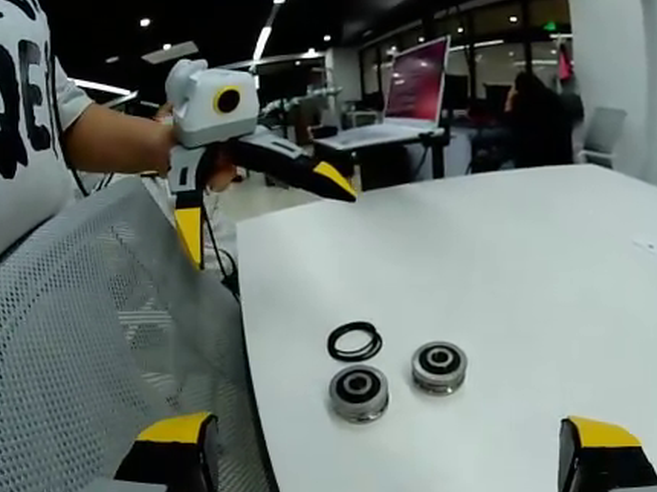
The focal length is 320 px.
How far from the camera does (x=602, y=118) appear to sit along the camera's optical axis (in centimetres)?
144.2

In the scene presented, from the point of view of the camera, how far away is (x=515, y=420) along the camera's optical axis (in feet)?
0.559

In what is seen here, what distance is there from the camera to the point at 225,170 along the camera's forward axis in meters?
0.302

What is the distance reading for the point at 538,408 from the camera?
0.172 m

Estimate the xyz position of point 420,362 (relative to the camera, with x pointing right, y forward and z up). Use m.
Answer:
(0.066, 0.219, -0.086)

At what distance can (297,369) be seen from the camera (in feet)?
0.839

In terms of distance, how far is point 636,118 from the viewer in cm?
119.2

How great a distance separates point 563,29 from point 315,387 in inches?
129.20

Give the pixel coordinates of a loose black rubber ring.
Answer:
(352, 339)

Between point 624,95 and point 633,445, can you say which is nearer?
point 633,445

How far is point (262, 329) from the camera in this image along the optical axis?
0.310m

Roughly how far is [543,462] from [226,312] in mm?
323

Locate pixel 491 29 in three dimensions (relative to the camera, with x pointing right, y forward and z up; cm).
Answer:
(161.3, 259.6, 239.4)

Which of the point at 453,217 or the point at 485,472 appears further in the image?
the point at 453,217

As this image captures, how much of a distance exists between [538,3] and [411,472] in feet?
11.755

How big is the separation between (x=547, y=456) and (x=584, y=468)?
0.444ft

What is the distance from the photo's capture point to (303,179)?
30.1 centimetres

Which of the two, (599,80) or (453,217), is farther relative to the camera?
(599,80)
